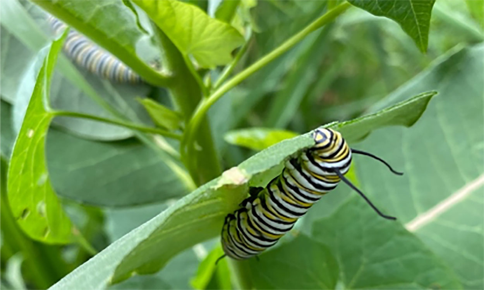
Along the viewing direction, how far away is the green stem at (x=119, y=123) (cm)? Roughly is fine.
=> 23 cm
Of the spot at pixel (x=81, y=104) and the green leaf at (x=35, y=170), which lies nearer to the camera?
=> the green leaf at (x=35, y=170)
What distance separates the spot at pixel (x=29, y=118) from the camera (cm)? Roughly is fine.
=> 21 cm
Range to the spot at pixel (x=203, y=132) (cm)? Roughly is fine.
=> 24 cm
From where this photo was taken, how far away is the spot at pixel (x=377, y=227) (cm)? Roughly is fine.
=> 24 cm
